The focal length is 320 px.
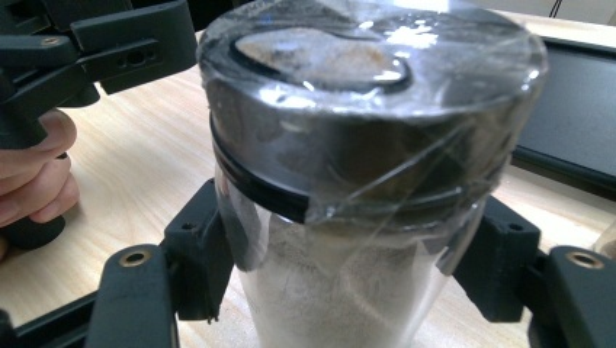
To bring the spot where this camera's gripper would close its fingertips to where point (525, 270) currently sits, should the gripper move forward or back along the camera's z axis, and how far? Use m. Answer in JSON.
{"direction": "back", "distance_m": 0.042}

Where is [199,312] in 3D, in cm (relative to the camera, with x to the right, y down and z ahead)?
(-2.5, 3.2, 7.3)

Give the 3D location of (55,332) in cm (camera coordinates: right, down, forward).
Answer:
(-4.7, 2.9, 5.8)

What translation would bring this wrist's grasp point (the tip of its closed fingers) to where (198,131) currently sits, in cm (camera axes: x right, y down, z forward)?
(-8.9, -3.8, 12.0)

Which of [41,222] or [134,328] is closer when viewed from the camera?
[134,328]

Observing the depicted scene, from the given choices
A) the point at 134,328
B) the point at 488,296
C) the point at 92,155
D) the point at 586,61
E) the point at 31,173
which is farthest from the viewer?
the point at 586,61

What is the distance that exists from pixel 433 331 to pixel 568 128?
172 mm

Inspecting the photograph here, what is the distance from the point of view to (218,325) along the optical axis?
12.9 centimetres

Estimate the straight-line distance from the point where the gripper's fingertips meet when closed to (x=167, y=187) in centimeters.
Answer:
12.1

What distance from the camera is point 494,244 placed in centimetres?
7.1

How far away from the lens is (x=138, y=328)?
1.91 inches

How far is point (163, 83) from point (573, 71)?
1.166ft

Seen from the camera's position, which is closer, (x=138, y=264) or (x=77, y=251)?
(x=138, y=264)

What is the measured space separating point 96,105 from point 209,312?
10.25 inches

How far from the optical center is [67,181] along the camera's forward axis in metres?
0.163

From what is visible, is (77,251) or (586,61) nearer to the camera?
(77,251)

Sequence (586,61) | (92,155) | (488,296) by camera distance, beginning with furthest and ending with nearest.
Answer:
(586,61)
(92,155)
(488,296)

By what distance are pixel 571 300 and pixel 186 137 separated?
0.731 feet

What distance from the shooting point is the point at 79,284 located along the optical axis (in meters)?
0.146

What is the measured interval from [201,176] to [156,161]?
3.5 cm

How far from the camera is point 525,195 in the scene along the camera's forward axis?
176 millimetres

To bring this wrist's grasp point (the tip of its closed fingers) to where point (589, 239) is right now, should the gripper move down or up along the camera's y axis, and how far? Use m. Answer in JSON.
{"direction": "down", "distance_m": 0.026}

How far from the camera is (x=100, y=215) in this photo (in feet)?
0.573

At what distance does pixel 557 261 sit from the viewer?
0.202 feet

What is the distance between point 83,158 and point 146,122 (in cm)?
5.0

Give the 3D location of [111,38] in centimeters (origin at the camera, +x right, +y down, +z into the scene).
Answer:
(-6.3, -4.4, 10.0)

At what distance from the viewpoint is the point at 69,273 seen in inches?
5.91
